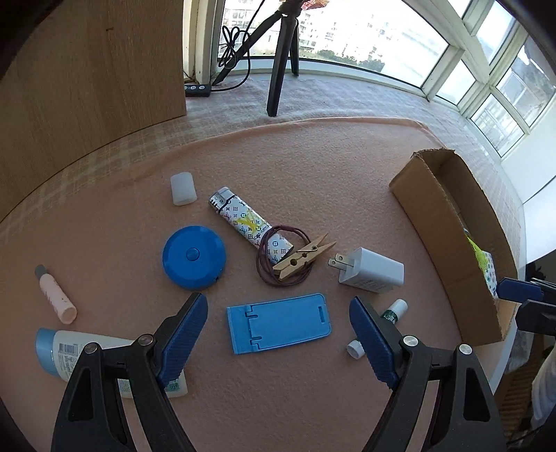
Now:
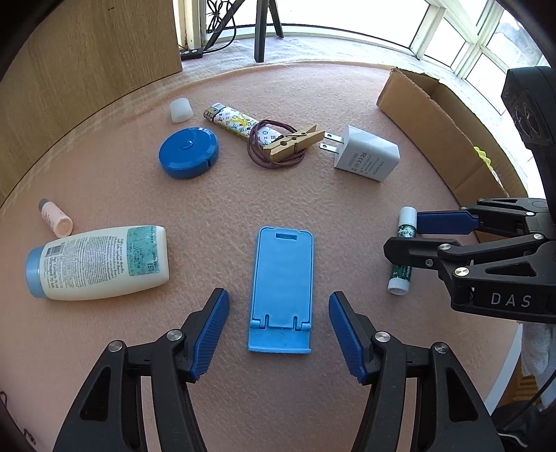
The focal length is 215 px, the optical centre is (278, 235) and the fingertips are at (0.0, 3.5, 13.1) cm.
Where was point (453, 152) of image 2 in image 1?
[455, 256]
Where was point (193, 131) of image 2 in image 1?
[199, 235]
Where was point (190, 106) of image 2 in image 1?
[193, 185]
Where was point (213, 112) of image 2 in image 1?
[219, 203]
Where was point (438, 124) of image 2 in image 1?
[448, 225]
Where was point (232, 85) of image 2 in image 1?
[241, 152]
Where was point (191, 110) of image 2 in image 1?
[195, 191]
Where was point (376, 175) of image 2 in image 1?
[378, 290]
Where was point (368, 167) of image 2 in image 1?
[371, 286]
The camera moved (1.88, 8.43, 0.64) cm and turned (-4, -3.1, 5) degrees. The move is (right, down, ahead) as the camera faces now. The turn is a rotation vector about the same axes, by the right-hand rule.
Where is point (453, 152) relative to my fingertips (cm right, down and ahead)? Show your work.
Same point in image 1: (455, 256)
Lens distortion: too large to triangulate
Estimated depth ≈ 16.8 cm
Right of the camera ≈ 19.6 cm
Down from the camera ≈ -9.2 cm
Offset = (right, down, depth) − fingertips = (19.6, -9.2, 16.8) − (0.0, 3.5, 13.1) = (19.6, -12.7, 3.7) cm
Is that point where the fingertips would close? no
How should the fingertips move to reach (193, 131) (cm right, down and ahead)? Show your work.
Same point in image 1: (199, 235)
Lens distortion: too large to triangulate
Estimated depth ≈ 16.5 cm
Right of the camera ≈ -7.6 cm
Down from the camera ≈ -9.2 cm
Offset = (right, down, depth) − fingertips = (-7.6, -9.2, 16.5) − (0.0, 3.5, 13.1) = (-7.6, -12.7, 3.4) cm
Is that point where the fingertips would close? no
